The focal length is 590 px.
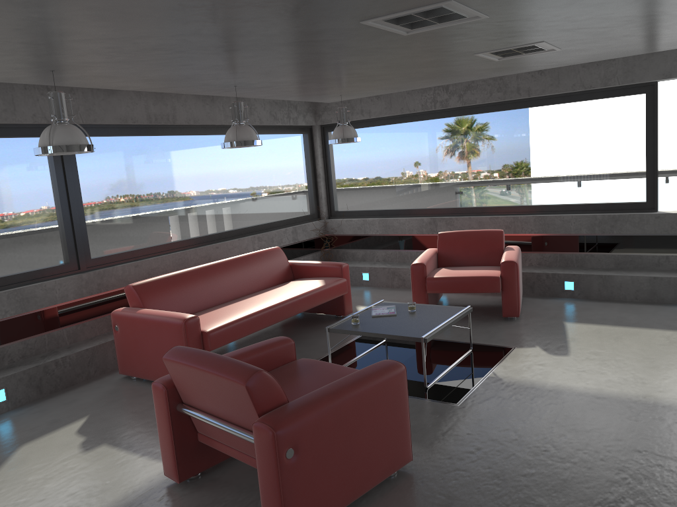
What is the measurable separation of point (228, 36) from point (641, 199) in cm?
560

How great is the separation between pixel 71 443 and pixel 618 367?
4.31 metres

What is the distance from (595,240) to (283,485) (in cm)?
572

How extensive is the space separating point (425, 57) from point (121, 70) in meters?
2.34

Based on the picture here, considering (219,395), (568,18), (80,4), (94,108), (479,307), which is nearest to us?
(80,4)

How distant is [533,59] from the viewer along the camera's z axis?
541 cm

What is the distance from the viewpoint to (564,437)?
3757mm

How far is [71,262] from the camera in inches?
233

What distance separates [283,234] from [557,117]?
4.01 m

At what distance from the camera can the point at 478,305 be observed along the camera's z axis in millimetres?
7128

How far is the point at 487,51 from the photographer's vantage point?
475cm

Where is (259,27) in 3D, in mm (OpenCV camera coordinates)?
(-442, -1266, 3277)

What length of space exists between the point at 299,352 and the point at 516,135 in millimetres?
4127

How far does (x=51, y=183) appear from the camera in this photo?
5792 mm

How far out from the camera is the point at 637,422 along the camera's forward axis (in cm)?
387

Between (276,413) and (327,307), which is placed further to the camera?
(327,307)

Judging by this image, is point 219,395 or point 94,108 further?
point 94,108

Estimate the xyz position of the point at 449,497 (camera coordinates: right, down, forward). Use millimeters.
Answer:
(609, 1336, 3207)

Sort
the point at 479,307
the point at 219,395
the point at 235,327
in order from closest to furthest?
the point at 219,395, the point at 235,327, the point at 479,307

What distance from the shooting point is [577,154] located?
732 centimetres

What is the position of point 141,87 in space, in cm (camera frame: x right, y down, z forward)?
(-171, -144, 507)

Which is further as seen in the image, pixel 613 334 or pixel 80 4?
pixel 613 334

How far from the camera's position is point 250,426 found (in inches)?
119
